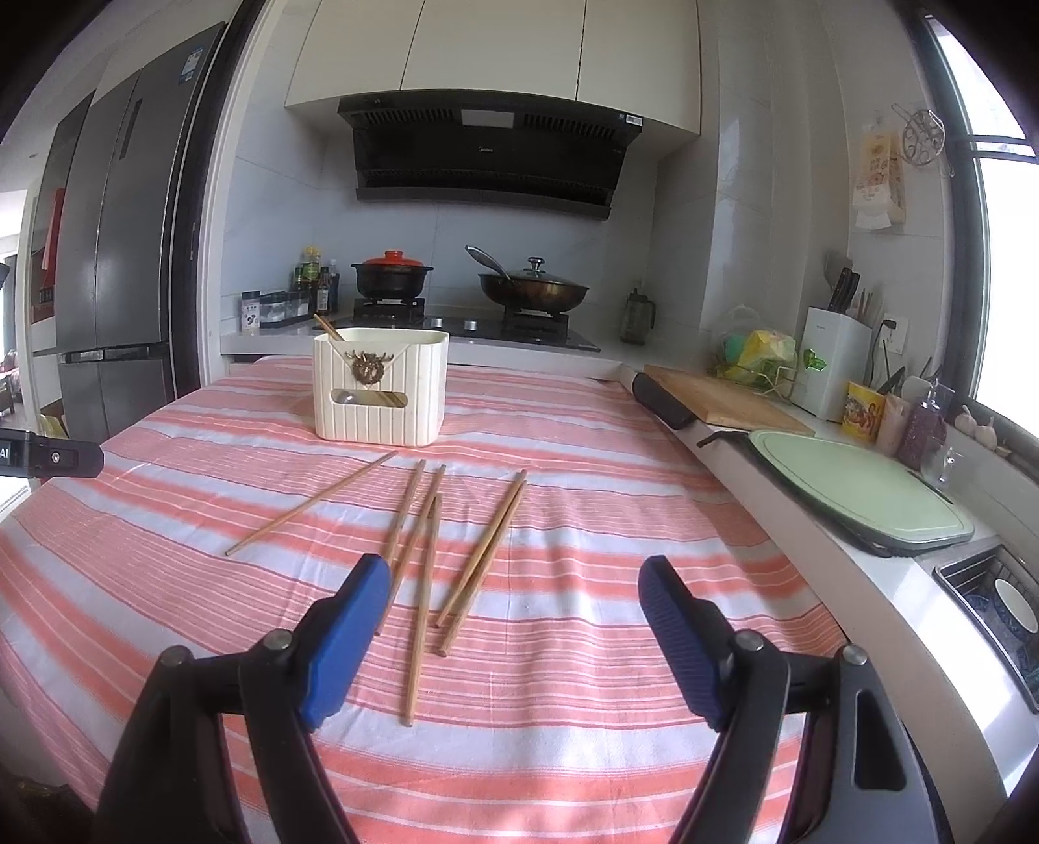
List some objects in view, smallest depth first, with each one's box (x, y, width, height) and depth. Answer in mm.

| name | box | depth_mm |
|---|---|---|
| wooden chopstick | [403, 495, 38, 231] | 213 |
| white utensil holder | [313, 328, 136, 119] | 440 |
| wooden cutting board | [644, 365, 170, 71] | 556 |
| white knife block | [790, 308, 81, 113] | 630 |
| black wok | [466, 246, 122, 68] | 993 |
| black range hood | [338, 90, 304, 129] | 1002 |
| black pot | [351, 251, 81, 50] | 1017 |
| glass kettle | [620, 288, 36, 57] | 1271 |

